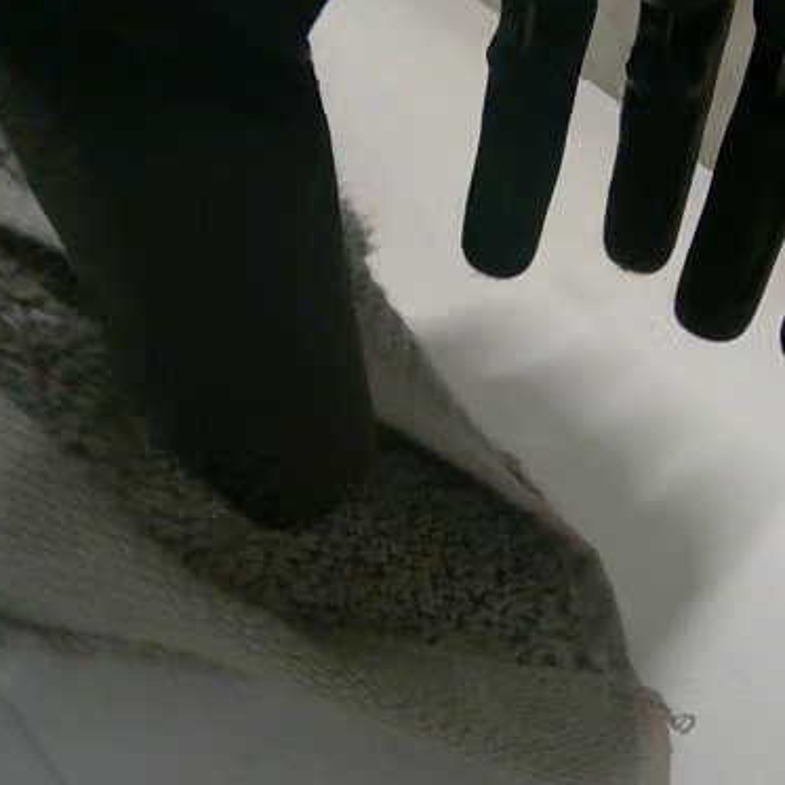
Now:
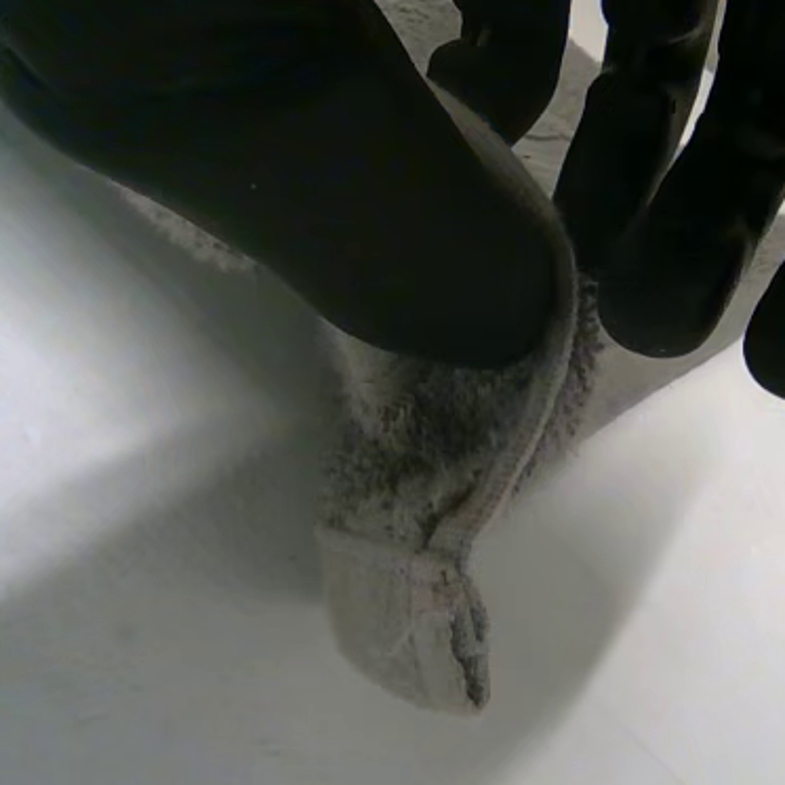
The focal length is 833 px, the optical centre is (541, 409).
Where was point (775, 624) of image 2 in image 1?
out of view
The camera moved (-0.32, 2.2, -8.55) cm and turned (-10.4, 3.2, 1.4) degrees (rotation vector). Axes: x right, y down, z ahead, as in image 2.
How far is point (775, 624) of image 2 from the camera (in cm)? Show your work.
Match in image 1: out of view, so can't triangulate
Depth ≈ 26.2 cm
